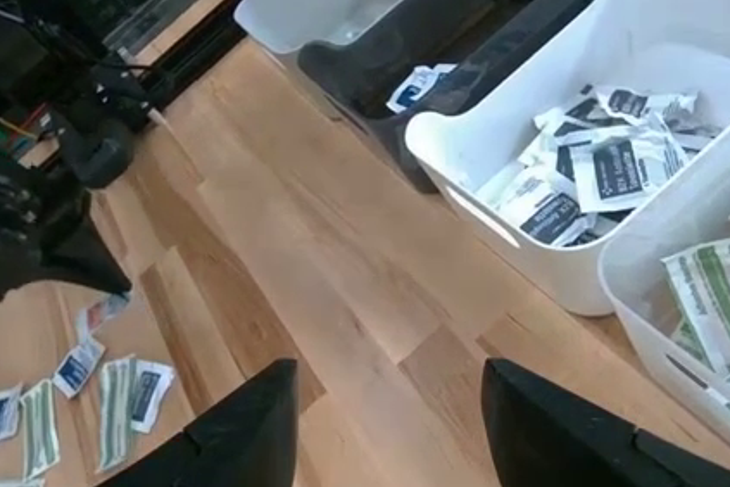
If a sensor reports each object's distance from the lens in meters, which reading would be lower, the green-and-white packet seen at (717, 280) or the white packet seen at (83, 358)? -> the green-and-white packet
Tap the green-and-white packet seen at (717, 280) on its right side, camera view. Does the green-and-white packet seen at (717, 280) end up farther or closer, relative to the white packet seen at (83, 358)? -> closer
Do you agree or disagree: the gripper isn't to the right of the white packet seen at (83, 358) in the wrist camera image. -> disagree
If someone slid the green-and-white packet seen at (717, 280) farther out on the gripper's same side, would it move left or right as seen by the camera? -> right
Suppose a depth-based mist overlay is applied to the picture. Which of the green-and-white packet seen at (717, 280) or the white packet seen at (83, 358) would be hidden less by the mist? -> the green-and-white packet
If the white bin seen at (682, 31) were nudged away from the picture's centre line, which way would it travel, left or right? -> right
